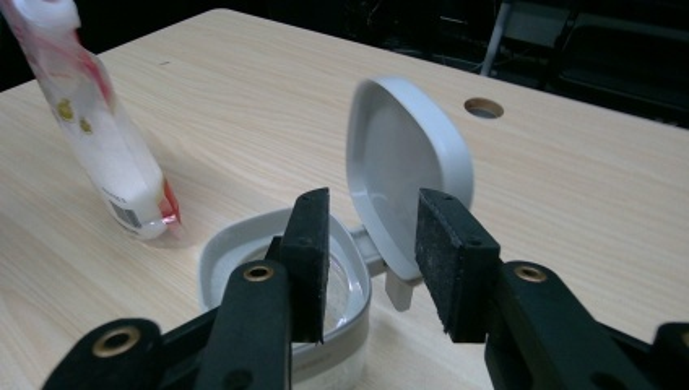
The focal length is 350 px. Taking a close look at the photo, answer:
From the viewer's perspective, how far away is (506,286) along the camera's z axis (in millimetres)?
67

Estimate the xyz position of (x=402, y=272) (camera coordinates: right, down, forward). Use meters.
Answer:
(0.028, 0.037, 0.169)

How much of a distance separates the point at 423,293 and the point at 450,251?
20.5 centimetres

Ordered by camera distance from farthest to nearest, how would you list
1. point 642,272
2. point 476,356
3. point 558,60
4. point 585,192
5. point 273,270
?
point 558,60 → point 585,192 → point 642,272 → point 476,356 → point 273,270

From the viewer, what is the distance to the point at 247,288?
0.205ft

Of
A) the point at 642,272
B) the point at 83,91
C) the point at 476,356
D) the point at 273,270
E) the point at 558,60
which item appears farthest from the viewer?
the point at 558,60

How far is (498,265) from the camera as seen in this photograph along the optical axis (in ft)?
0.24

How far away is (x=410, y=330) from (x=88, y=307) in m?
0.23

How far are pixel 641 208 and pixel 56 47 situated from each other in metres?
0.46

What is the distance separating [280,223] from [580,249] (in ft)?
0.86

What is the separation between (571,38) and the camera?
1.06 m

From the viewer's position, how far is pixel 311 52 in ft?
1.79

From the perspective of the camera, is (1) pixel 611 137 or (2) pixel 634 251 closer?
(2) pixel 634 251

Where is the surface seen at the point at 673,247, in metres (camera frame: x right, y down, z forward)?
(0.282, 0.046, 0.300)

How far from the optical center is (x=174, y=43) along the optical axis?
569mm

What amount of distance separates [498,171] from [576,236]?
3.71 inches

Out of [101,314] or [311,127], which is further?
[311,127]

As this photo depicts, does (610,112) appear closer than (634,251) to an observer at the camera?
No

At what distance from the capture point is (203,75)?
495 millimetres

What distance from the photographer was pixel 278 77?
19.49 inches

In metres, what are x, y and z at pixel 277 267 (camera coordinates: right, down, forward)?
(-0.013, 0.014, 0.069)

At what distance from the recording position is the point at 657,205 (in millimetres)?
335

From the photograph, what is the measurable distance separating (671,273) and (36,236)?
52.8 centimetres
